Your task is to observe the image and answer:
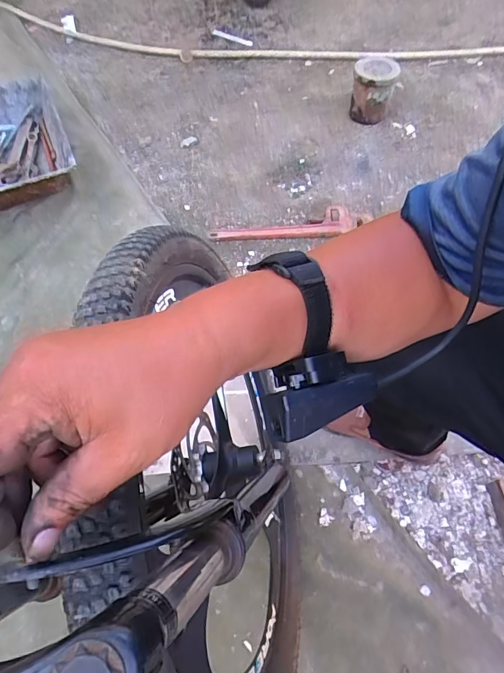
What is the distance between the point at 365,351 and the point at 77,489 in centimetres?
19.7

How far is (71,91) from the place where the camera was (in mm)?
1390

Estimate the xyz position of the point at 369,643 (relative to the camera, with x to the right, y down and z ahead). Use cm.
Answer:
(17.2, 44.9, 62.3)

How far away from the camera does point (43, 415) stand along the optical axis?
171mm

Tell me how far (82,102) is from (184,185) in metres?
0.520

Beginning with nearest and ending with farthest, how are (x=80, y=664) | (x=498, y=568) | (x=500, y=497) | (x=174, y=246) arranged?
1. (x=80, y=664)
2. (x=174, y=246)
3. (x=498, y=568)
4. (x=500, y=497)

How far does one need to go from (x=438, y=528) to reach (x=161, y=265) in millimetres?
646

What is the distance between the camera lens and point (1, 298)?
0.935 m

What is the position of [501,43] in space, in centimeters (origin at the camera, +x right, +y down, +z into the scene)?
(78.0, -91.6, 137.2)

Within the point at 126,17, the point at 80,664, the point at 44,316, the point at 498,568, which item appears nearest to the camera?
the point at 80,664

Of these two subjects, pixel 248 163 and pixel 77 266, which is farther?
pixel 248 163

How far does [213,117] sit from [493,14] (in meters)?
0.972

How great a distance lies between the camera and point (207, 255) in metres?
0.515

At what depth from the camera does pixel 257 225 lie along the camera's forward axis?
1.069 m

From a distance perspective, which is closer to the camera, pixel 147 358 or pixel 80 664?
pixel 80 664

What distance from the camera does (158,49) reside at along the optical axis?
4.617 feet

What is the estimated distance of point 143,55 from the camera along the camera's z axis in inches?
55.96

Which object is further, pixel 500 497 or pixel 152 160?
pixel 152 160

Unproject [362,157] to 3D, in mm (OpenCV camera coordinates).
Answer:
(295, -478, 1163)

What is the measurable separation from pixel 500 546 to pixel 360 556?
224mm

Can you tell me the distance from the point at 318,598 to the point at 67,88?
1584 millimetres

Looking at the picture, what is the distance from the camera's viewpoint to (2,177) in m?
1.103

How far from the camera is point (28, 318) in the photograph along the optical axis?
896 mm
